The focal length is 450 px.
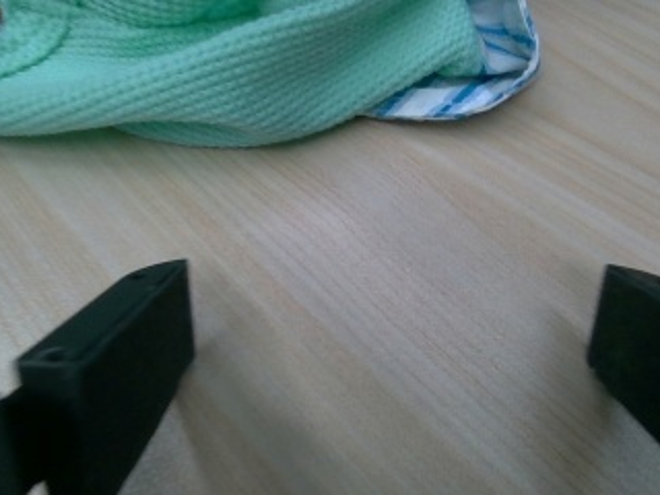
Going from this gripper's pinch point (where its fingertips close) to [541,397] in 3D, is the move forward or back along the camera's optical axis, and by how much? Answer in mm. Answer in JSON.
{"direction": "back", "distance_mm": 20}

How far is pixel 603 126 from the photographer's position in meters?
0.126

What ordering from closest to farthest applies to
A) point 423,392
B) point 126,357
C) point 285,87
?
point 126,357, point 423,392, point 285,87

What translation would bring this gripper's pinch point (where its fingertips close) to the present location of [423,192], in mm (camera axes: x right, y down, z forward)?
(12, -23, 5)

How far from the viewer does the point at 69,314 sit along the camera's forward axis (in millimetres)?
105

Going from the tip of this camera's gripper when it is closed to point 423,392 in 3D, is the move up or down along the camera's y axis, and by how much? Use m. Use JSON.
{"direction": "down", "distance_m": 0.022}

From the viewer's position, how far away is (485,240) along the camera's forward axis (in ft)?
0.360

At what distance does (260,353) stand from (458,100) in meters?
0.087

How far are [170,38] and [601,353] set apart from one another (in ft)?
0.450

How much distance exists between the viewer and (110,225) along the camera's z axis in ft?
0.379

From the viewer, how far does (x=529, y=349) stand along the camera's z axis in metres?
0.097

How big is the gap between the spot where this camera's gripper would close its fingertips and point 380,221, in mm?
15

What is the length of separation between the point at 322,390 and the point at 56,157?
0.323ft

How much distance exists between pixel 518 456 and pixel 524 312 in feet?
0.101

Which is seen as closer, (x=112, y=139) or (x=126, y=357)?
(x=126, y=357)

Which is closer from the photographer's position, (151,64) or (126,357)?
(126,357)

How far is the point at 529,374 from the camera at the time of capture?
0.309ft

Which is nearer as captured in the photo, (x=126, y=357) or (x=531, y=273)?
(x=126, y=357)

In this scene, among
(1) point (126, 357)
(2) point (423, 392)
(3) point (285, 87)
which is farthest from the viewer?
(3) point (285, 87)

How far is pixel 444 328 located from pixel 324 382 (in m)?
0.029

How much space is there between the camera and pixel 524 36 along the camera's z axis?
12.8 cm

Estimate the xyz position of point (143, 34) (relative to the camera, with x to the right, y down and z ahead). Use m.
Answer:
(-0.054, -0.062, 0.132)

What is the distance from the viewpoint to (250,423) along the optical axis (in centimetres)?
9.2

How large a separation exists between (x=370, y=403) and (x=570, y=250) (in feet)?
0.201

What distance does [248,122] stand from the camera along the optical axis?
0.376ft

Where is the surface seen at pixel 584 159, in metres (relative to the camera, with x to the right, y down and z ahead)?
(0.070, -0.024, 0.120)

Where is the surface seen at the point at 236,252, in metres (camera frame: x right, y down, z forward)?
(-0.023, 0.001, 0.111)
